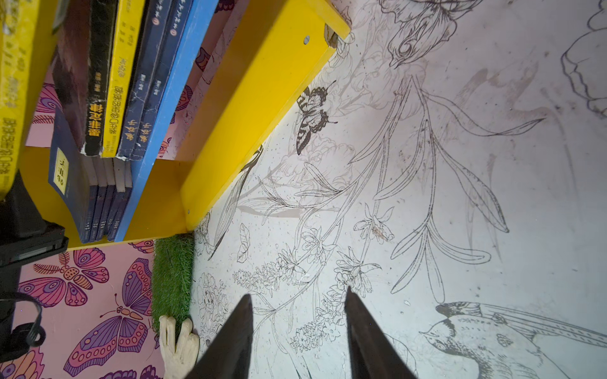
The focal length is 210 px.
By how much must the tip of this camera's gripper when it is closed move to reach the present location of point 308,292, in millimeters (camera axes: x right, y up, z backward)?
(14, -75, -170)

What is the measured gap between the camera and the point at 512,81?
14.7 centimetres

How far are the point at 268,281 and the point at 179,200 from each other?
1.129 ft

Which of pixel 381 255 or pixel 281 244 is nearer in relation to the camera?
pixel 381 255

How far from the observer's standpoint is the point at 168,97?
215mm

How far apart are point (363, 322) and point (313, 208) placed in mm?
188

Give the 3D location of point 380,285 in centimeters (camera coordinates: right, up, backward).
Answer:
(7.9, -9.1, -20.4)

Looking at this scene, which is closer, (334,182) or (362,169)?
(362,169)

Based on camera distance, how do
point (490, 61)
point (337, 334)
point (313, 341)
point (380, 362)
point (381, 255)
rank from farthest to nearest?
point (313, 341)
point (337, 334)
point (381, 255)
point (490, 61)
point (380, 362)

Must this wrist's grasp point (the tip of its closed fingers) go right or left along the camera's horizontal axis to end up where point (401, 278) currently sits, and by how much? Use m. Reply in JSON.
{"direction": "right", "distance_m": 0.094}

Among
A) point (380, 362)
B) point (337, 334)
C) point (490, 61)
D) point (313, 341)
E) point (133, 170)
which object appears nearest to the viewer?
point (380, 362)

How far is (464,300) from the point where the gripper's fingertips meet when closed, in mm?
147

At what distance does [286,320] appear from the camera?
28.8cm

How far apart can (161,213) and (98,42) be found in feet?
1.336

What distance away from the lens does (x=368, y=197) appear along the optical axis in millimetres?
215

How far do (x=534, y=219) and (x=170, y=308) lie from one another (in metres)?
0.652

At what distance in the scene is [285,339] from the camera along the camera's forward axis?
28.9cm

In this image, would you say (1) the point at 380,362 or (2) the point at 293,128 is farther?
(2) the point at 293,128

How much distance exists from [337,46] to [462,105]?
0.480 ft

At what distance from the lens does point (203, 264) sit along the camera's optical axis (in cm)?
46.8

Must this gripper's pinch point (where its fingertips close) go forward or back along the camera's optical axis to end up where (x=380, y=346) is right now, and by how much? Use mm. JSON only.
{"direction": "back", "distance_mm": 29}

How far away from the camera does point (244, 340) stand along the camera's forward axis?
0.080m

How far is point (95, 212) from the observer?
1.058 ft

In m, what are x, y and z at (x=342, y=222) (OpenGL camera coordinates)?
(0.049, -0.039, -0.234)

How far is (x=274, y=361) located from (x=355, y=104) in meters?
0.339

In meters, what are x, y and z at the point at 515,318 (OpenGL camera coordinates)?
(0.146, -0.084, -0.143)

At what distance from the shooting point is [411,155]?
0.620 feet
